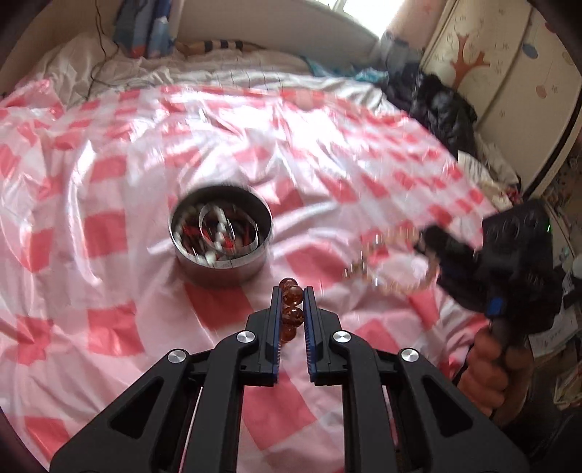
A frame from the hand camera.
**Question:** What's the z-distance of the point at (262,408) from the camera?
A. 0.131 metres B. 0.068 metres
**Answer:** A

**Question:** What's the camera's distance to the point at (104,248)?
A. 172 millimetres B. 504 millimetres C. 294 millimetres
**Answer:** A

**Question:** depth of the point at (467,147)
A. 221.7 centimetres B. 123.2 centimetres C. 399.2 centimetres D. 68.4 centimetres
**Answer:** D

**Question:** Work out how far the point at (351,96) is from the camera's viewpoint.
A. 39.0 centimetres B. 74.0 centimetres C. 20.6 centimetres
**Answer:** B

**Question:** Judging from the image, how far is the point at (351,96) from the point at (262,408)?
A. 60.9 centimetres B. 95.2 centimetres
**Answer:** B

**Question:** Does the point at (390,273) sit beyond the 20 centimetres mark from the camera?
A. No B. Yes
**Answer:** B

